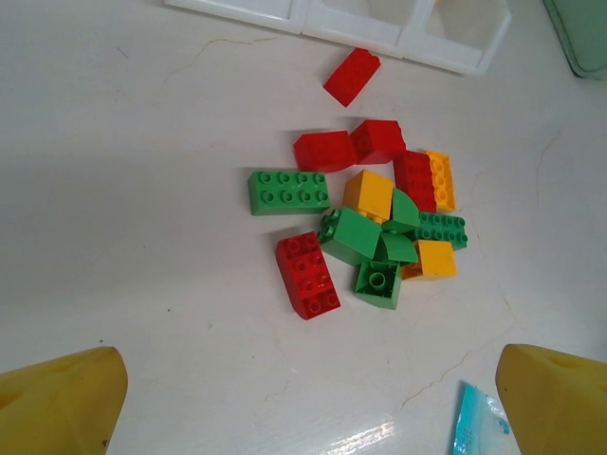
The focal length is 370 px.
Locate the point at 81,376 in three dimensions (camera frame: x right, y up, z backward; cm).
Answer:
(-4.7, -3.2, -7.8)

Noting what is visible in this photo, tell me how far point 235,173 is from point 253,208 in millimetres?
34

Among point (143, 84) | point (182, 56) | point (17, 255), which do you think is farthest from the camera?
point (182, 56)

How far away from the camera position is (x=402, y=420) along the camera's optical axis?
12.04 inches

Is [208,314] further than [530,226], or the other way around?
[530,226]

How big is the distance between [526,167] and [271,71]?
0.350 metres

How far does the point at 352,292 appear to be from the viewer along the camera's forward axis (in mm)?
319

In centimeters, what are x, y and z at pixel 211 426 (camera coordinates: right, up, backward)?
(-6.2, -13.3, -24.7)

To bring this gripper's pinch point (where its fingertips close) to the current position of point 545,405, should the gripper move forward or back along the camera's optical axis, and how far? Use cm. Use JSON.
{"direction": "back", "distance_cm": 1.8}

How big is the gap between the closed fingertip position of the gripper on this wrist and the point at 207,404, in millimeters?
190

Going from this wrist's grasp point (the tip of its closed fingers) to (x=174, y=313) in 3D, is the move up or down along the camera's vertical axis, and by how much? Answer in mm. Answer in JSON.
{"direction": "down", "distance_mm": 25}

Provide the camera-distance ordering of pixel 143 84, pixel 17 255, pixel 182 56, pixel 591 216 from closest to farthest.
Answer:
pixel 17 255 → pixel 143 84 → pixel 182 56 → pixel 591 216

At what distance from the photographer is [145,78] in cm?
29.6

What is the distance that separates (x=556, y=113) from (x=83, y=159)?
0.613 m

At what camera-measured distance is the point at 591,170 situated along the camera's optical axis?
21.38 inches

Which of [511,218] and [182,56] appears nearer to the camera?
[182,56]

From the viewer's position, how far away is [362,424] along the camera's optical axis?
0.291 meters

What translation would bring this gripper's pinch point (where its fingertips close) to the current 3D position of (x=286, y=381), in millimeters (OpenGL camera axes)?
(-14, -80, -182)

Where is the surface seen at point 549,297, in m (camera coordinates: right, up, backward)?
(0.283, -0.081, -0.425)

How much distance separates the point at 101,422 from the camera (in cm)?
8.5

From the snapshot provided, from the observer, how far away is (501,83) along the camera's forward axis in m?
0.506

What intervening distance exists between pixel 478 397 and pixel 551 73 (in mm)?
513

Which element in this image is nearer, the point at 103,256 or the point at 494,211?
the point at 103,256

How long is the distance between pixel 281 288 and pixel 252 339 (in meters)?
0.045

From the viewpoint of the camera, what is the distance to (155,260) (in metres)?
0.261

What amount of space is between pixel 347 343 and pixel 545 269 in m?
0.285

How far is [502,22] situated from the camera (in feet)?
1.353
